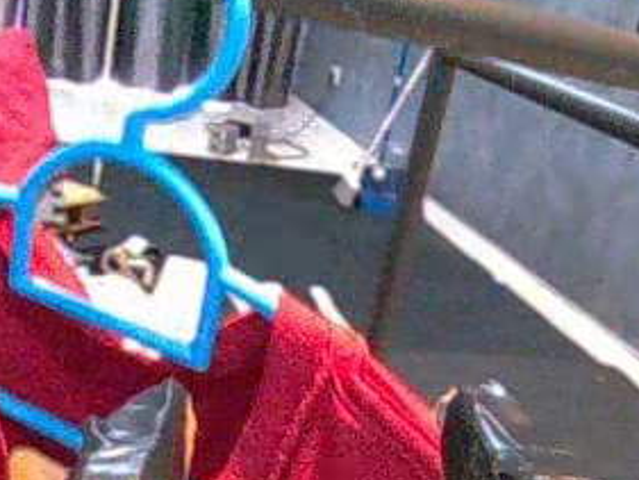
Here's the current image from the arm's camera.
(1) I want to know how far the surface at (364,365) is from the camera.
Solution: 265 millimeters
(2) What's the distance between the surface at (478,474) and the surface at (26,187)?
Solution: 232 millimeters
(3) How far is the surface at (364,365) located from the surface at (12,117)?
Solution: 1292 millimeters
